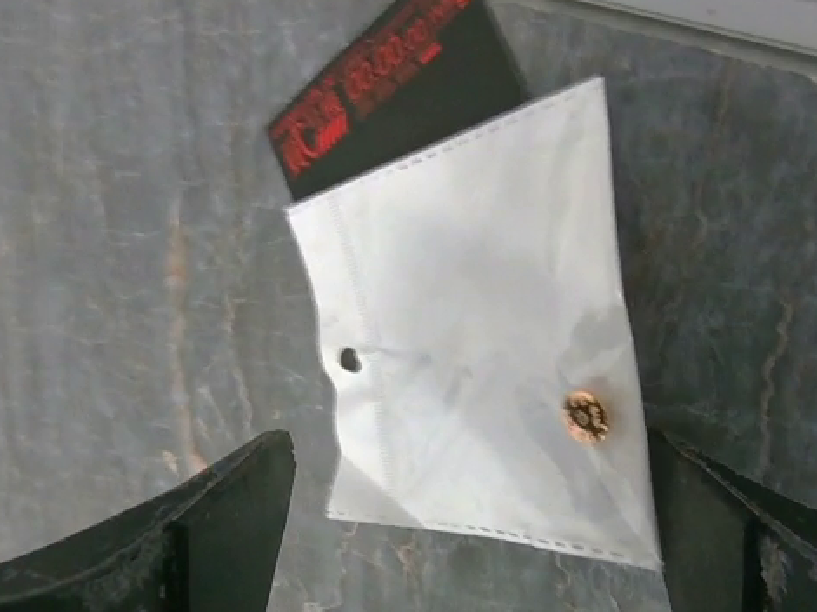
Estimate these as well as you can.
Should the TCP slide left or right to align with the black card?
Left
From the tips of the fingers, how far forward along the approach axis is the black card in m?
Roughly 0.083 m
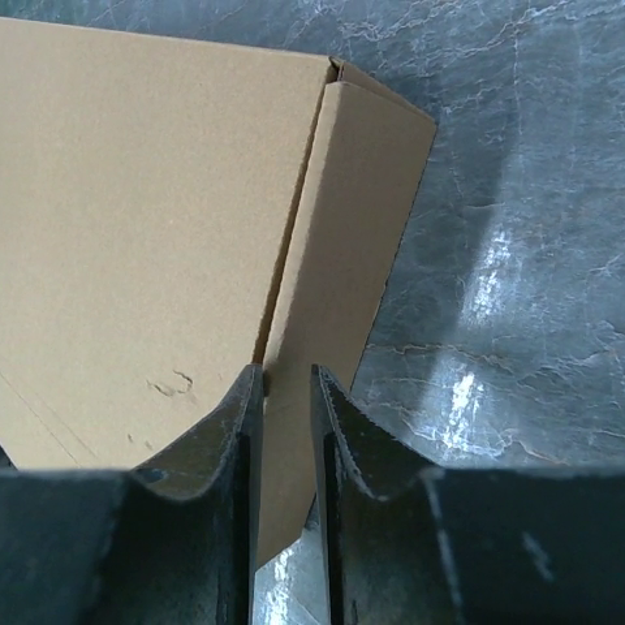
Should the TCP slide left or right to align with the paper box @ x=129, y=194?
Left
From the tips of the fingers, how far forward along the approach axis is the paper box @ x=129, y=194 in m?
Roughly 0.070 m
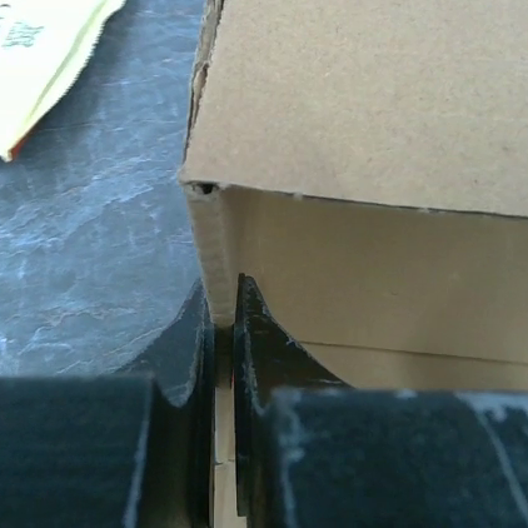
Should the TCP slide left or right to align with the paper box @ x=414, y=115?
Right
